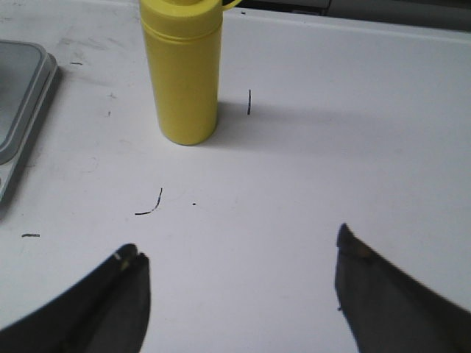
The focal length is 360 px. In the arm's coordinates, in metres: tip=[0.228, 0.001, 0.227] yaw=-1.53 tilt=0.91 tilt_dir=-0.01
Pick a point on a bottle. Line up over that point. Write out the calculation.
Bottle: pixel (180, 29)
Going straight down, the gripper lands at: (227, 343)
Gap right in the image ≈ -0.036 m
Gap up in the image ≈ 0.185 m
Image right, in the arm's axes = (cos(yaw), sin(yaw)) = (cos(-1.53), sin(-1.53)) = (0.041, -0.999)
Image up, in the arm's axes = (-sin(yaw), cos(yaw)) = (0.999, 0.041)
Move = gap right × image right + gap up × image up = -0.036 × (0.041, -0.999) + 0.185 × (0.999, 0.041) = (0.183, 0.044) m
Goal = tip + move = (0.228, 0.001) + (0.183, 0.044) = (0.411, 0.045) m
Length of the move = √(0.183² + 0.044²) = 0.188 m
Lined up before the move (within 0.02 m)? 0.188 ≥ 0.02, so no
